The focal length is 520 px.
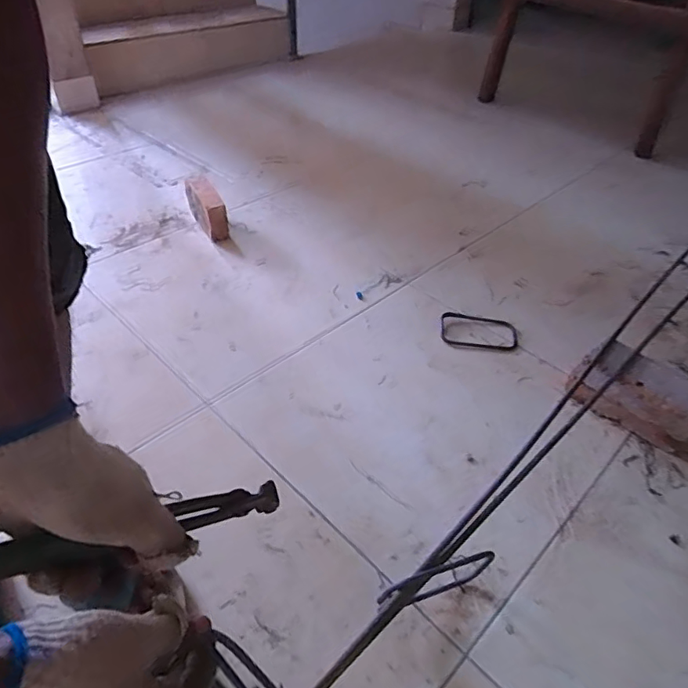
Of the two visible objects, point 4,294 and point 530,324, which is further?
point 530,324

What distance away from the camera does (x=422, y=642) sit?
1.892ft

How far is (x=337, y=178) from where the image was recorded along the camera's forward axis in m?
1.732

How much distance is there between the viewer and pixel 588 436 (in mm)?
814

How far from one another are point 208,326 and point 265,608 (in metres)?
0.527

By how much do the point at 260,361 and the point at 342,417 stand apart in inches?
7.72

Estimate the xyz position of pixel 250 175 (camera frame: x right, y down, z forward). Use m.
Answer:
(-0.249, -0.449, 1.376)

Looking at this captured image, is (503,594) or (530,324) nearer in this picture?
(503,594)

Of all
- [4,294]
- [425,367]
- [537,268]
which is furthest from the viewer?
[537,268]

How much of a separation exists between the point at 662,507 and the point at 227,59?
209.8 centimetres

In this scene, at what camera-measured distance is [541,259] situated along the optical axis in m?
1.255

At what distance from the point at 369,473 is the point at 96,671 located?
45.0cm

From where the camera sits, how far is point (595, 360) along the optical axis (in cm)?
83.1

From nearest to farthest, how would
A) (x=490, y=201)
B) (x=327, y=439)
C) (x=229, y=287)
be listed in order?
(x=327, y=439) → (x=229, y=287) → (x=490, y=201)

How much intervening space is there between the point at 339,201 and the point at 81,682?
1.427 m

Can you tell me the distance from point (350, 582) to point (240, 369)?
1.349ft

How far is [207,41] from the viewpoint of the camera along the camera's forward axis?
200.5 cm

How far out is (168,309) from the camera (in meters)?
1.003

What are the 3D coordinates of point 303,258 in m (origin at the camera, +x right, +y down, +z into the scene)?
(-0.091, -0.191, 1.163)

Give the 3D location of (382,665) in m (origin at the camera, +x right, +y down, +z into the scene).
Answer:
(0.042, 0.349, 0.561)

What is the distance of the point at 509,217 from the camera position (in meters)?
1.393

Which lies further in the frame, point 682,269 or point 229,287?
point 682,269

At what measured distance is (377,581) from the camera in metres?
0.630
